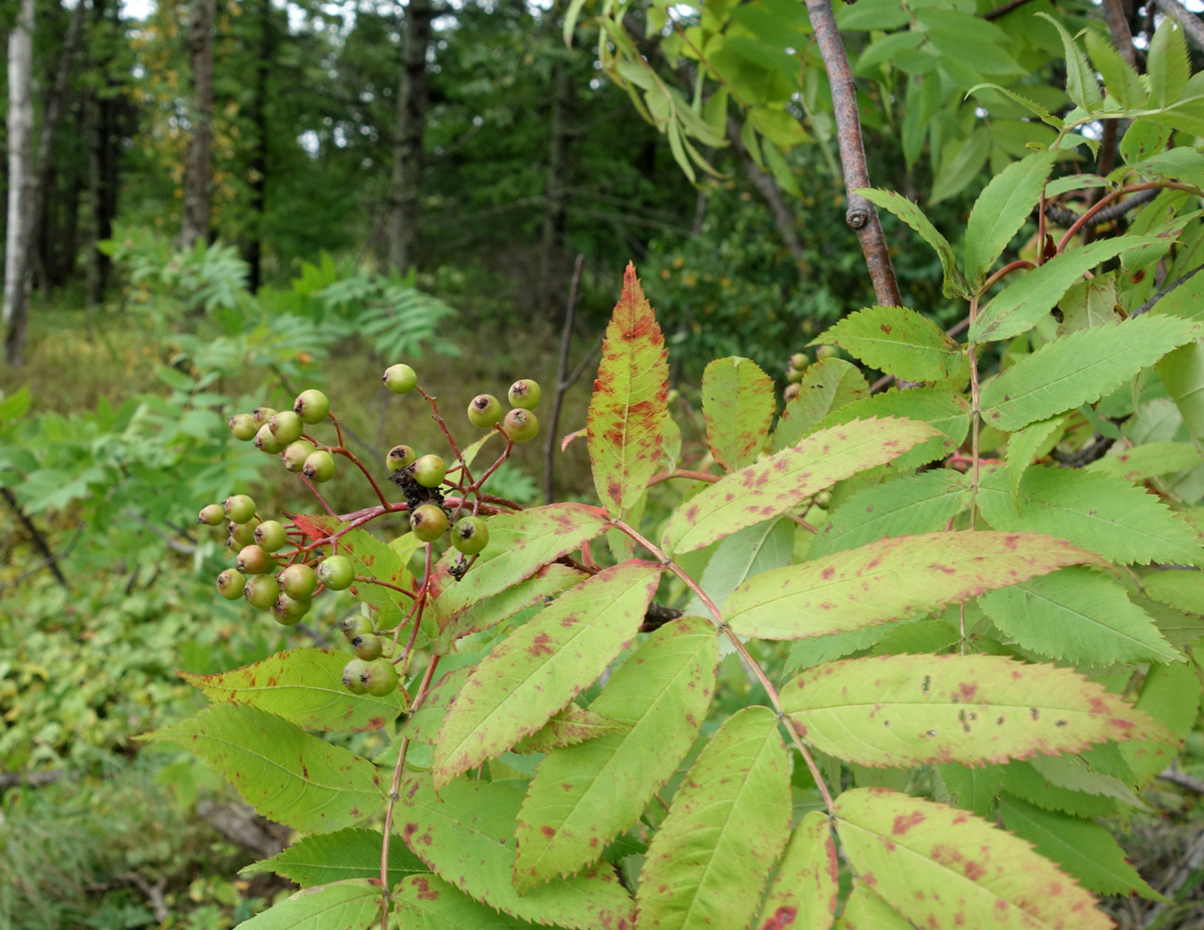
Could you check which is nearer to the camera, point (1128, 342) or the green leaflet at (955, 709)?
The green leaflet at (955, 709), by the look of it.
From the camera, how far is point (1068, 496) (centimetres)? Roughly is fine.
Looks like 20 centimetres.
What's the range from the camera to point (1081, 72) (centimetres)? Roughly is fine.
Estimated at 22 centimetres.
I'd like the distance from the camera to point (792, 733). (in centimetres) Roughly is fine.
Estimated at 18 centimetres.
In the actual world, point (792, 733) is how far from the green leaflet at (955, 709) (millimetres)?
Around 34 millimetres.
